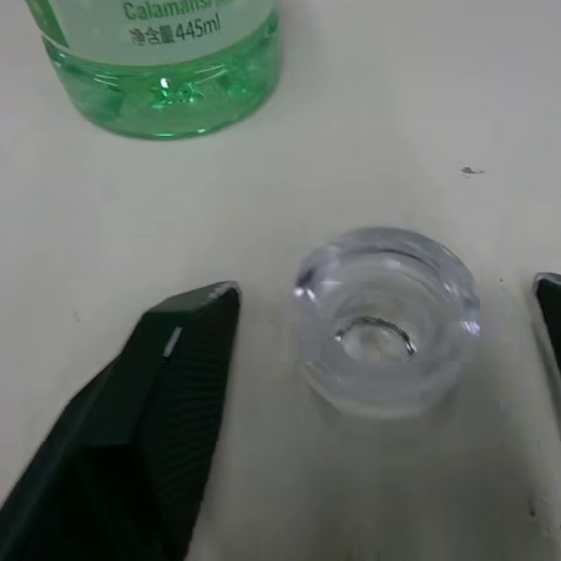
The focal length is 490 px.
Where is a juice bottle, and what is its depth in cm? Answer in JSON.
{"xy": [160, 51], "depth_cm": 11.4}
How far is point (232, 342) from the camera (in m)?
0.095
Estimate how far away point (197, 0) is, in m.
0.108
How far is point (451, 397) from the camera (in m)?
0.094
